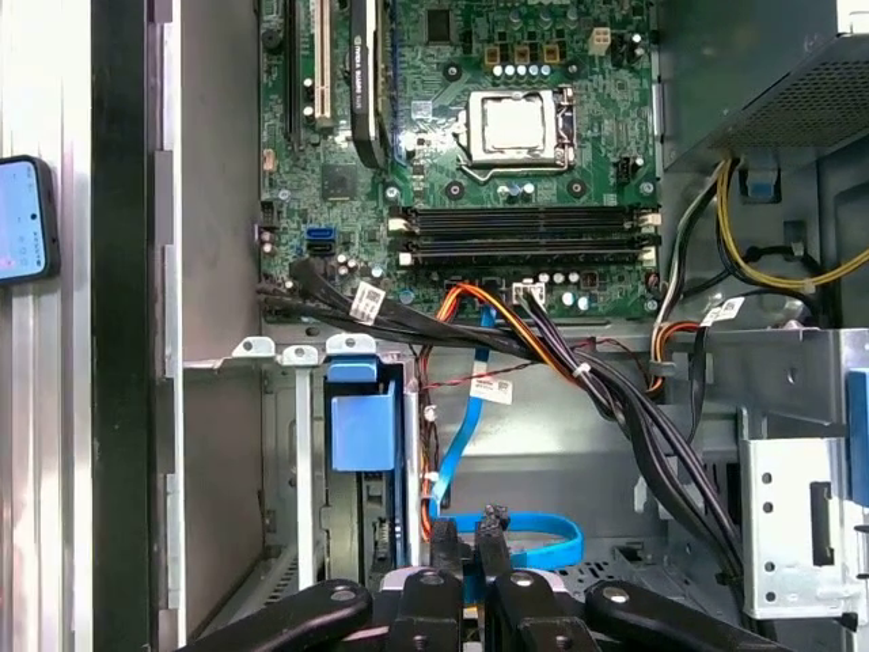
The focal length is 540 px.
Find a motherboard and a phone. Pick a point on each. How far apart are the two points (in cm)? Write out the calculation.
Motherboard: at (451, 141), depth ≈ 33.0 cm
Phone: at (29, 216), depth ≈ 33.4 cm
Offset across the image ≈ 26.8 cm
Depth offset = 33.4 - 33.0 = 0.4 cm
Distance = √(offset across the image² + depth offset²) = √(26.8² + 0.4²) = 26.8 cm
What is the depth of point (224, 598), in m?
0.256
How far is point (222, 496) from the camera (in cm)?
26.5
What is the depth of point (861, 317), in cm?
30.3
